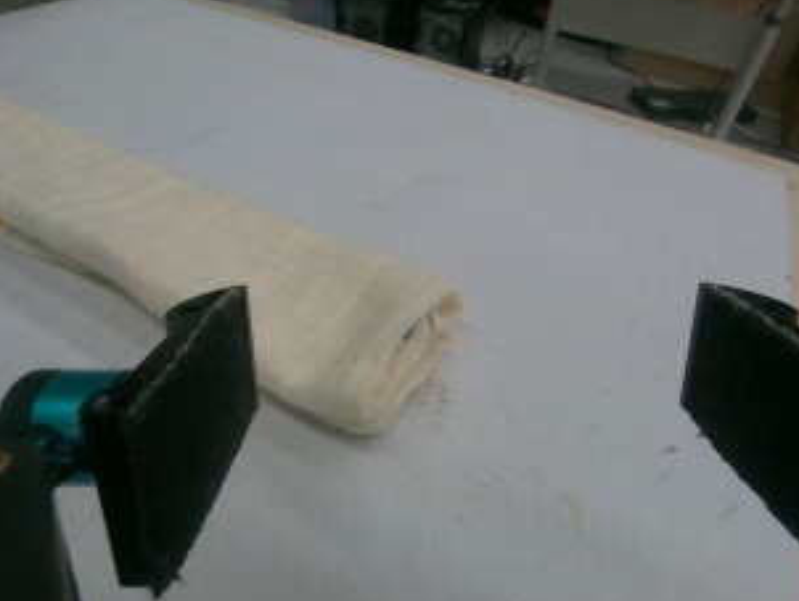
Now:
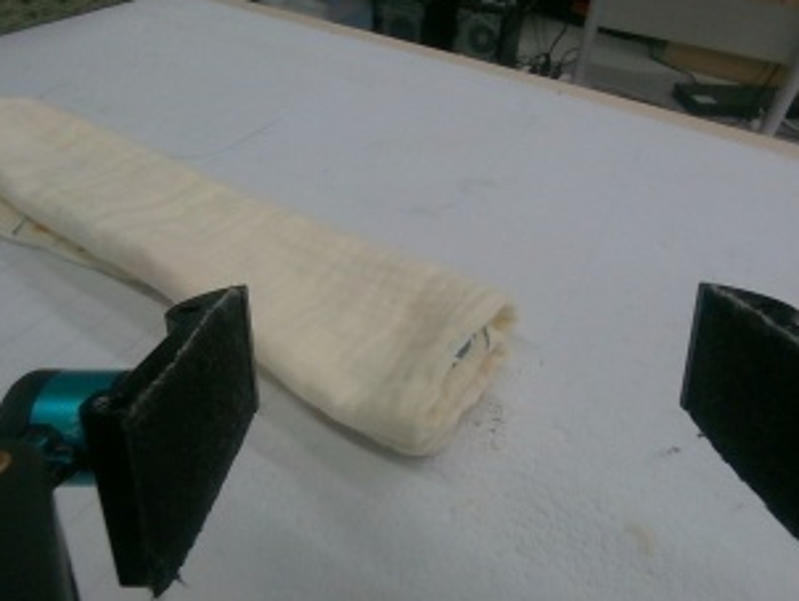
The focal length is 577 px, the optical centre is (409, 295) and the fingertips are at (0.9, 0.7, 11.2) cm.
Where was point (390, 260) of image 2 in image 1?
[342, 251]
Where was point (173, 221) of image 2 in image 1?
[128, 213]
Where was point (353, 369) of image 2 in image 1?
[304, 353]
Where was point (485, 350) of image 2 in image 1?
[430, 335]
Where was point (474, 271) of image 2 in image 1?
[424, 263]
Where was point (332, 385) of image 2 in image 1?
[283, 368]
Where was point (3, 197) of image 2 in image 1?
out of view
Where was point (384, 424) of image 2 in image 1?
[332, 404]
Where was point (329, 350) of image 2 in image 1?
[282, 336]
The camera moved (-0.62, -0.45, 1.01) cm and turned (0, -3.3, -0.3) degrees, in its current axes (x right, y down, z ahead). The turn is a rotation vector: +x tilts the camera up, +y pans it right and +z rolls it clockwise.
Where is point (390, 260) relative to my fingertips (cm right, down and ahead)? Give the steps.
Same point in image 1: (342, 251)
Lens distortion: small
Without the rotation = (342, 251) rotated by (0, 3.3, 0.3) degrees = (376, 251)
Parallax in x = 376 − 390 = -14 px
Pixels from centre = 376 − 409 = -33 px
Depth = (focal length × move right − pixels from centre × move ahead) / parallax = (577 × (-0.62) − (-33) × 1.01) / (-14) = (-357.74 − (-33.33)) / (-14) = -324.41 / (-14) = 23.2 cm
Right of the camera = (x − centre x) × depth / focal length = (390 − 409) × 23.2 / 577 = -0.8 cm
Down from the camera = (y − centre y) × depth / focal length = (260 − 295) × 23.2 / 577 = -1.4 cm
Offset = (right, down, depth) − fingertips = (-0.8, -1.4, 23.2) − (0.9, 0.7, 11.2) = (-1.7, -2.1, 12.0) cm
Between the fingers? no
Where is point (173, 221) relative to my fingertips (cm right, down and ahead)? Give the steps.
Same point in image 1: (128, 213)
Lens distortion: small
Without the rotation = (128, 213) rotated by (0, 3.3, 0.3) degrees = (168, 214)
Parallax in y = 214 − 221 = -7 px, too small to triangulate
Estimated depth ≈ 23.8 cm
Right of the camera = (x − centre x) × depth / focal length = (173 − 409) × 23.8 / 577 = -9.7 cm
Down from the camera = (y − centre y) × depth / focal length = (221 − 295) × 23.8 / 577 = -3.1 cm
Offset = (right, down, depth) − fingertips = (-9.7, -3.1, 23.8) − (0.9, 0.7, 11.2) = (-10.6, -3.8, 12.6) cm
Between the fingers? no
